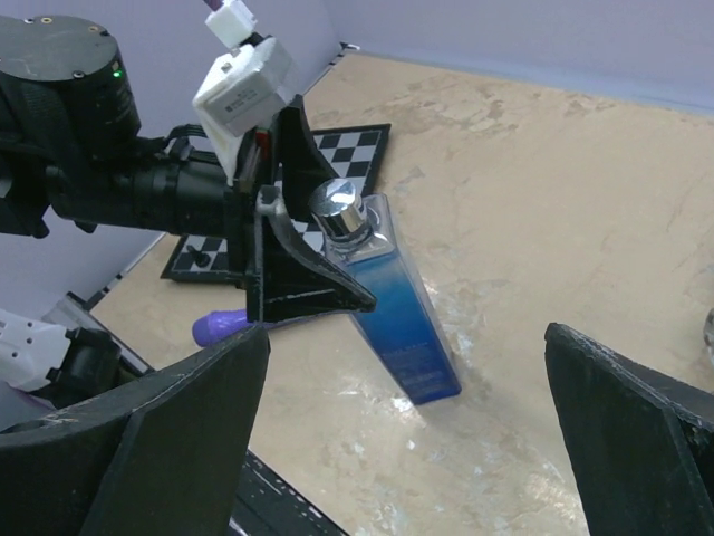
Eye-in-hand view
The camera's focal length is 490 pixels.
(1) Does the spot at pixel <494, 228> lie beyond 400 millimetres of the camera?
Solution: yes
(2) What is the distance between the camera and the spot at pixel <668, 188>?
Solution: 585 millimetres
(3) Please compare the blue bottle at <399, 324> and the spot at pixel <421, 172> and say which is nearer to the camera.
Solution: the blue bottle at <399, 324>
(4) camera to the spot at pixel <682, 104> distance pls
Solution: 655 millimetres
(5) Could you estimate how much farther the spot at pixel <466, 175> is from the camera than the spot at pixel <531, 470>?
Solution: 254 millimetres
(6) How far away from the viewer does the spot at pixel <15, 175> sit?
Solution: 298 millimetres
